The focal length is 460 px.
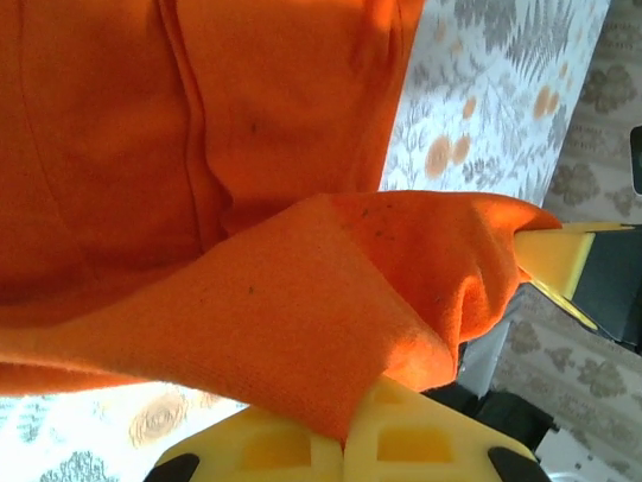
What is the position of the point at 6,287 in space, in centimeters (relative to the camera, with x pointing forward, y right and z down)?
(18.1, -12.1, 1.8)

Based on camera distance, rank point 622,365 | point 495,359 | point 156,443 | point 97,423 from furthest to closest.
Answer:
point 495,359 → point 622,365 → point 156,443 → point 97,423

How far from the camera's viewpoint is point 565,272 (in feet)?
0.74

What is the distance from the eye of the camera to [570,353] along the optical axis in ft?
2.37

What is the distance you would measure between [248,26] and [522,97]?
1.206ft

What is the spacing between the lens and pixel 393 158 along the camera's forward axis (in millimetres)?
349

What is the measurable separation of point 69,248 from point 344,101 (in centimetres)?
17.2

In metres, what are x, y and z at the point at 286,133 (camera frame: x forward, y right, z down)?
(0.255, -0.019, -0.059)

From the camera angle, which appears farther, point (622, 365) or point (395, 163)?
point (622, 365)

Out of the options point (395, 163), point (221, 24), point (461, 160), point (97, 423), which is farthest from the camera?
point (461, 160)

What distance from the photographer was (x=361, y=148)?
306mm

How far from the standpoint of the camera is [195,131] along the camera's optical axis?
212 mm

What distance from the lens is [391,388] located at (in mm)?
83

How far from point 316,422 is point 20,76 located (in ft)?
0.52

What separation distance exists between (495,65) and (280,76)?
25.9 cm

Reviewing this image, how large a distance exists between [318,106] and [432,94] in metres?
0.13

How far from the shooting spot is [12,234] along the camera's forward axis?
0.577ft

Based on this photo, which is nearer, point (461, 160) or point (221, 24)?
point (221, 24)

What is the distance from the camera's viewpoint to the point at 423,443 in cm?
7.1

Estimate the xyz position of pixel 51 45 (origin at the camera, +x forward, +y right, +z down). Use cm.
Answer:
(16.2, -9.5, -6.9)

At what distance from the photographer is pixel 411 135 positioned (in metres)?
0.35

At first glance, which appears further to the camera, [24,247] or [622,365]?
[622,365]

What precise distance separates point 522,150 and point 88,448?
1.670 feet
